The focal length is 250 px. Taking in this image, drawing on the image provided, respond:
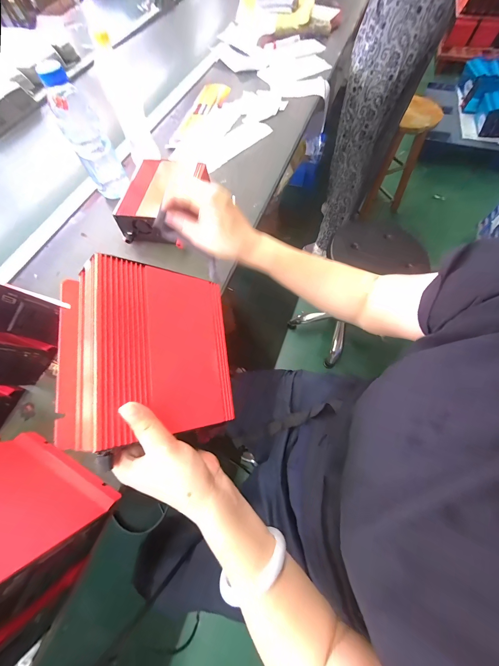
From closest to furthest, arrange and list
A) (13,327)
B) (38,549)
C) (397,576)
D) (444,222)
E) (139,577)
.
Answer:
(397,576) → (38,549) → (13,327) → (139,577) → (444,222)

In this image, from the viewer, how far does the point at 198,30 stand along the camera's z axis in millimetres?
1255

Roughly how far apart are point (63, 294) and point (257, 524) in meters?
0.311

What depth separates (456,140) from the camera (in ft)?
4.864

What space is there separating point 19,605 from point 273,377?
1.568ft

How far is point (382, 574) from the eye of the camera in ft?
0.598

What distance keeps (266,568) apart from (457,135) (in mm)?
2250

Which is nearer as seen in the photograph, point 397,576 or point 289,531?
point 397,576

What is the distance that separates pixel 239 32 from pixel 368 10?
0.425 metres

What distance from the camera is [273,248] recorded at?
0.341m

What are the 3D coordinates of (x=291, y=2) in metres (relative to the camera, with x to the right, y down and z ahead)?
(0.136, -1.072, 0.800)

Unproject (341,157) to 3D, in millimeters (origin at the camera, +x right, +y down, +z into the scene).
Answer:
(372, -710, 995)

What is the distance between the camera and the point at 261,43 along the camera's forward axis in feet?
2.685

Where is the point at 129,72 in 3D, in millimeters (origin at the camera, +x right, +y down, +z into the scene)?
(-694, -1499, 1421)

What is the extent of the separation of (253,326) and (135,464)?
100.9 centimetres

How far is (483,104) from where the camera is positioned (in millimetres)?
1397

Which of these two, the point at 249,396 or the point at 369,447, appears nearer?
the point at 369,447

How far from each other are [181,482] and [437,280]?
1.025 feet

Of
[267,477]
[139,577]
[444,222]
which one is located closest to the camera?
[267,477]

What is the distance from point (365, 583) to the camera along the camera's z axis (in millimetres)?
193

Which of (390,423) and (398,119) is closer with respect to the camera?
(390,423)

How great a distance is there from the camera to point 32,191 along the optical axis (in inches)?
33.59

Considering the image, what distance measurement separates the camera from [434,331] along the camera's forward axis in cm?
23.8
